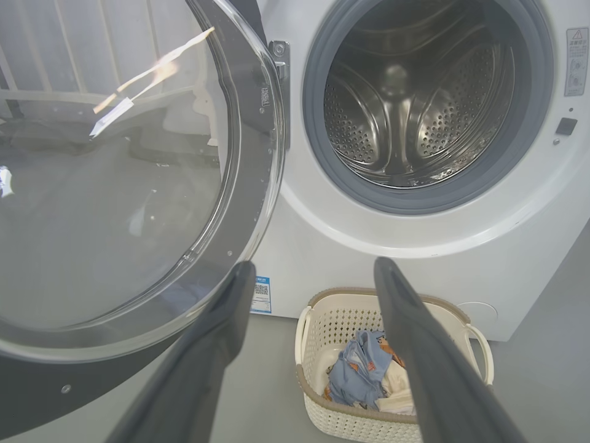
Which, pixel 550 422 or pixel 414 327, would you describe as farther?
pixel 550 422

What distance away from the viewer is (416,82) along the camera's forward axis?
541mm

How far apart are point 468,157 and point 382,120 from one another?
215 mm

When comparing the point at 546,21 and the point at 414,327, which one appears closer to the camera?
the point at 414,327

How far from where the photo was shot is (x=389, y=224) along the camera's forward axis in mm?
492

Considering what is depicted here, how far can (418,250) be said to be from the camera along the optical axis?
503 millimetres

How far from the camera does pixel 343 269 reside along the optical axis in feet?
1.767

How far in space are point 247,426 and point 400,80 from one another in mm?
649

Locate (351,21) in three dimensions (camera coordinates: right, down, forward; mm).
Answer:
(64, -227, 338)

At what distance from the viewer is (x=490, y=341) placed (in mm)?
600

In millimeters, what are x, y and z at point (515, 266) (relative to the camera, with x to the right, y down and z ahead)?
(361, 74, 474)

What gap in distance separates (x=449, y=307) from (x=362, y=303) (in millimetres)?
151

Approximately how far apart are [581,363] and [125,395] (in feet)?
2.798

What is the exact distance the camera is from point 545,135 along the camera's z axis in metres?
0.372

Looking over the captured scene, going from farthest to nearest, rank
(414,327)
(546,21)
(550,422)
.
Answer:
(550,422) → (546,21) → (414,327)

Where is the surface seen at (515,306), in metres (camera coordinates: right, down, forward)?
(0.396, 0.154, 0.521)

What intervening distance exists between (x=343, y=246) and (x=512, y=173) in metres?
0.273

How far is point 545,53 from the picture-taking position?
320 millimetres

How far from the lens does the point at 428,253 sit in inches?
19.52

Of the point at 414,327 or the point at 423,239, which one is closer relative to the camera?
the point at 414,327

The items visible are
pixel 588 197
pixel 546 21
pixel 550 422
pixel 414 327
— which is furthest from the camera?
pixel 550 422

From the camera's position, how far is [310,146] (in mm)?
438

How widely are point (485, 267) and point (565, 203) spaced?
150 mm
